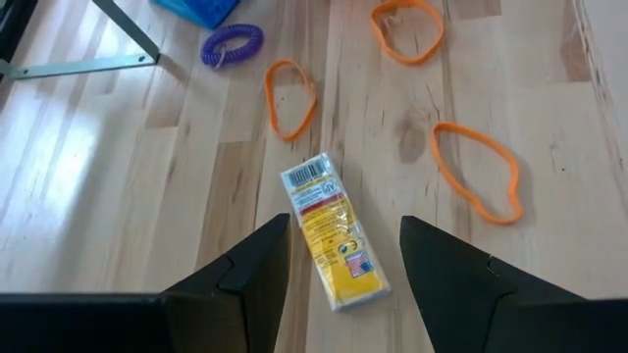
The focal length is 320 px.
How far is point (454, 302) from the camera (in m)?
0.07
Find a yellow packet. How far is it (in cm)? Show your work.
Position in the image: (345, 260)
Edges: (306, 161), (362, 301)
Size in pixels = √((362 − 306)² + (301 − 161)²) = 151 px
Real size ≈ 9.6 cm
Distance from the camera = focal length × real size ÷ size in pixels = 320 × 9.6 ÷ 151 = 20.3 cm
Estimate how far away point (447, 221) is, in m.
0.20
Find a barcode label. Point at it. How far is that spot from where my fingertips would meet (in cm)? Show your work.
Where the fingertips would meet: at (345, 235), depth ≈ 11.0 cm
Barcode label: at (301, 176), depth ≈ 21.6 cm
Ahead = object depth − fingertip depth = 21.6 − 11.0 = 10.6 cm
Right of the fingertips ≈ -2.0 cm
Down from the fingertips ≈ -2.2 cm
Straight-line distance = √(ahead² + right² + down²) = √(10.6² + (-2.0)² + (-2.2)²) = 11.0 cm
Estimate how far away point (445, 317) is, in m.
0.08
